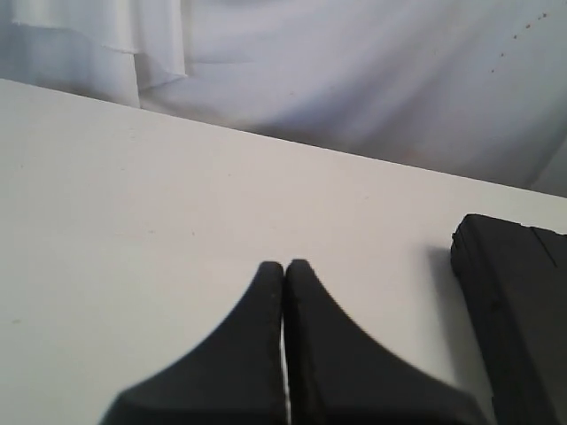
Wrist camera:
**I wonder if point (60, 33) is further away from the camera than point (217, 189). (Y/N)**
Y

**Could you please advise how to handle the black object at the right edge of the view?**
Approach it slowly and grip it gently but firmly by its sides.

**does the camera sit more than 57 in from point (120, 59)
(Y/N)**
N

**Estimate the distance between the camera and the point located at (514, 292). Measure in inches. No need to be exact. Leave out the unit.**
15

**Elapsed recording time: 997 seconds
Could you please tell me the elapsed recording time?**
997 seconds

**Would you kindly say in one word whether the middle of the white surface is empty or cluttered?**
Empty

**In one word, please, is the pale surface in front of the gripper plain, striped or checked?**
Plain

